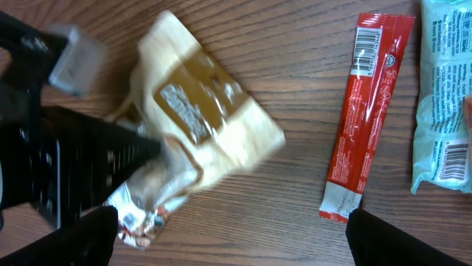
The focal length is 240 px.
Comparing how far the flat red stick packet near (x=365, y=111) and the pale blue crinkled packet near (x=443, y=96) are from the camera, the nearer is the pale blue crinkled packet.
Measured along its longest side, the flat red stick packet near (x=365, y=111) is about 15.4 cm.
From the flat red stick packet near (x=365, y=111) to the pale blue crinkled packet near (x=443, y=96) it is 4.3 cm.
